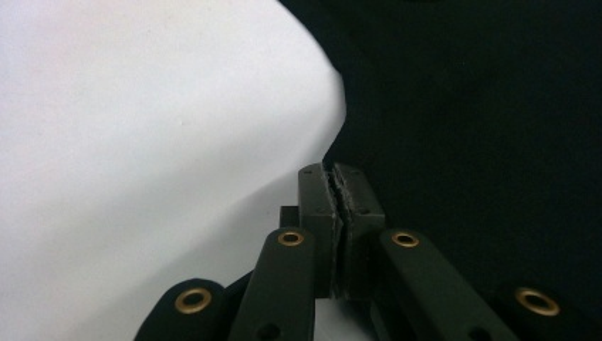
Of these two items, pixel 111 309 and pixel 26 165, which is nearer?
pixel 111 309

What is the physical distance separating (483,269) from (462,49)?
128 millimetres

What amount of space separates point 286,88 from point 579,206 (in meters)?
0.14

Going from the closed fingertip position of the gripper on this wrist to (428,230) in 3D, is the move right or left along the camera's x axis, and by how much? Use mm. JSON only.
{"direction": "right", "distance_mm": 30}

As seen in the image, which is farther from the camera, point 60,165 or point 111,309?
point 60,165

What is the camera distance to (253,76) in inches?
5.87

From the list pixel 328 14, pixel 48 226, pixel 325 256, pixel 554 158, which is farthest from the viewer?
pixel 328 14

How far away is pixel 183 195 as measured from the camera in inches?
4.61

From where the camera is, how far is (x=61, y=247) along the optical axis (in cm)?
10.4

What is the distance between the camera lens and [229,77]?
0.15m

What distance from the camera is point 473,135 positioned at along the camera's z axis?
0.14m

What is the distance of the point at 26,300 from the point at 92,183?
0.04 meters

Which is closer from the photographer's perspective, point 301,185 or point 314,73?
point 301,185

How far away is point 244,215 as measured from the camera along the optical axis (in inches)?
4.54

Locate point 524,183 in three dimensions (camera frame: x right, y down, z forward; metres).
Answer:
(0.097, 0.006, 0.131)

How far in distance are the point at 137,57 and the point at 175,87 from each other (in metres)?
0.03

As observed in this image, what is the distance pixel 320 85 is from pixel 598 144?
0.14 m

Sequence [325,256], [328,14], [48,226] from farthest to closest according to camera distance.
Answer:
[328,14], [48,226], [325,256]

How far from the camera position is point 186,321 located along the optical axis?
5.1 centimetres

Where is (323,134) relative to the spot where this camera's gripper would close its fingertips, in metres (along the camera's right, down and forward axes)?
(0.000, -0.022, 0.024)

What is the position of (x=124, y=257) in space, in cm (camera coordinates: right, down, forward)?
(-6.0, 3.0, 10.4)

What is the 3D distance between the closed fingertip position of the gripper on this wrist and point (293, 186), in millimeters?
17

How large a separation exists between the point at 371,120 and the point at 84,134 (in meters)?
0.12

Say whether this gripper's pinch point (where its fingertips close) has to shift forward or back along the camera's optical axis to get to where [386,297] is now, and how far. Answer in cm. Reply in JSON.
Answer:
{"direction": "back", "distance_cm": 4.3}

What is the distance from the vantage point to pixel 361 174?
98 millimetres

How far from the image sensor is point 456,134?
0.14 m

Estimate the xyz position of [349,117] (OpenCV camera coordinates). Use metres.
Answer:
(0.023, -0.024, 0.138)
